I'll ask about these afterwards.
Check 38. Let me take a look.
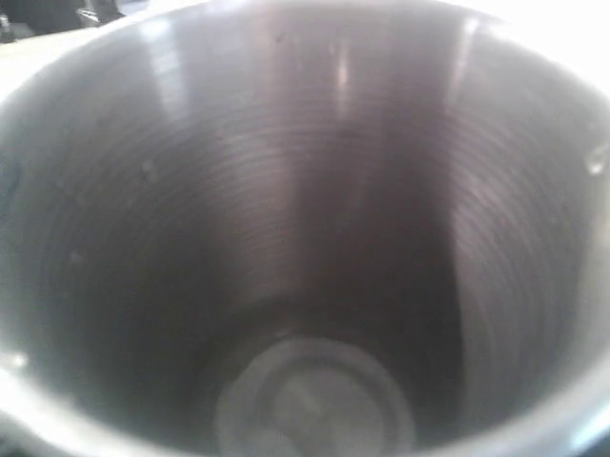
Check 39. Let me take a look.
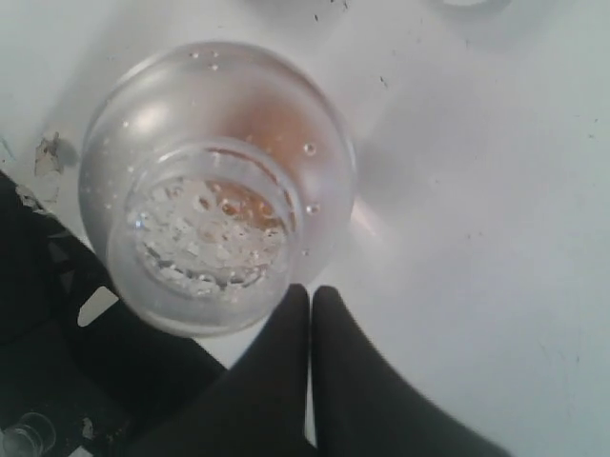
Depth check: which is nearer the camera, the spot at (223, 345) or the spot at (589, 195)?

the spot at (589, 195)

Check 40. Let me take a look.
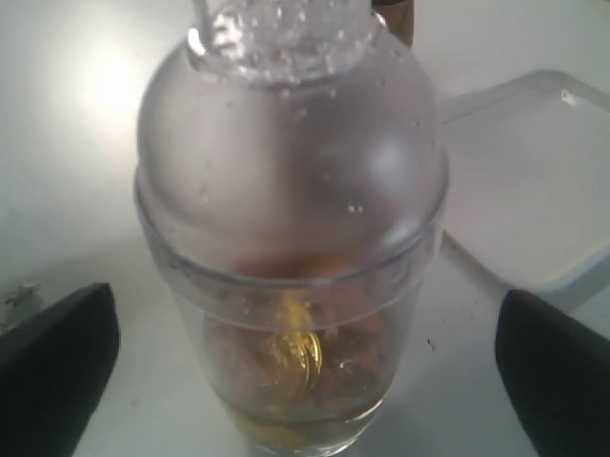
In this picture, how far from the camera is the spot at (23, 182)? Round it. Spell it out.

thirty-seven centimetres

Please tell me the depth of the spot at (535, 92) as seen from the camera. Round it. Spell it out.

forty-two centimetres

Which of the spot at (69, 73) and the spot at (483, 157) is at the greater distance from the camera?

the spot at (69, 73)

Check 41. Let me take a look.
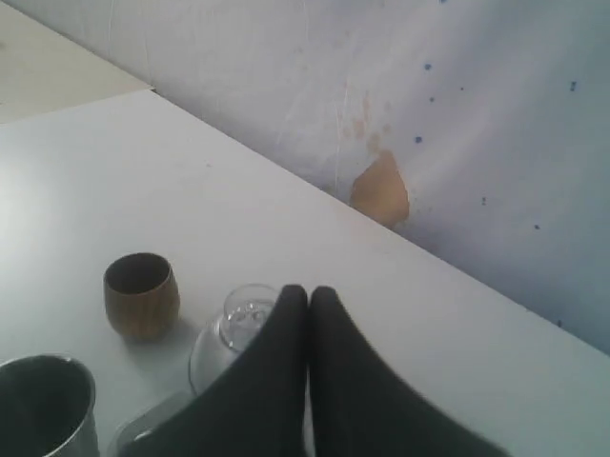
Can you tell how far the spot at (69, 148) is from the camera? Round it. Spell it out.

eighty-four centimetres

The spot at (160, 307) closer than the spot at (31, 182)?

yes

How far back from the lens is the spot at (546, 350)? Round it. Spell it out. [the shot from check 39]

thirty centimetres

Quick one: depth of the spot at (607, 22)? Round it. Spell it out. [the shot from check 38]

fifty centimetres

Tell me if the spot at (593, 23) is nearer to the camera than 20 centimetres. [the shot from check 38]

no

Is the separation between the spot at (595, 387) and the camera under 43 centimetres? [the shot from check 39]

yes

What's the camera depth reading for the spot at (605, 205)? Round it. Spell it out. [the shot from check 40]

thirty-one centimetres

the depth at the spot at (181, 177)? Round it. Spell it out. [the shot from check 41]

seventy-nine centimetres

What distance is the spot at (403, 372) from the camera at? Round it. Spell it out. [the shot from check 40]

twenty-four centimetres

